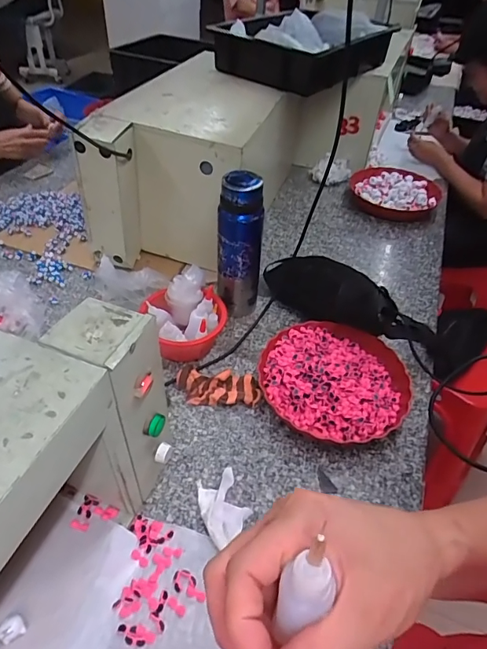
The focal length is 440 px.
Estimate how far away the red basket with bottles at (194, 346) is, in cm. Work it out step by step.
Opposite edges: (138, 310), (227, 310)
True size ≈ 15.6 cm
Size in pixels = 227 − 138 = 89 px
Distance = focal length × true size / size in pixels = 440 × 15.6 / 89 = 77.1 cm
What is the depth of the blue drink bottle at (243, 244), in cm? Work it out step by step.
Opposite edges: (242, 170), (238, 318)
True size ≈ 26.9 cm
Size in pixels = √((242 − 238)² + (318 − 170)²) = 148 px
Distance = focal length × true size / size in pixels = 440 × 26.9 / 148 = 80.0 cm
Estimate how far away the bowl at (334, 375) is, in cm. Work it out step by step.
Opposite edges: (258, 383), (410, 383)
True size ≈ 25.5 cm
Size in pixels = 410 − 258 = 152 px
Distance = focal length × true size / size in pixels = 440 × 25.5 / 152 = 73.8 cm
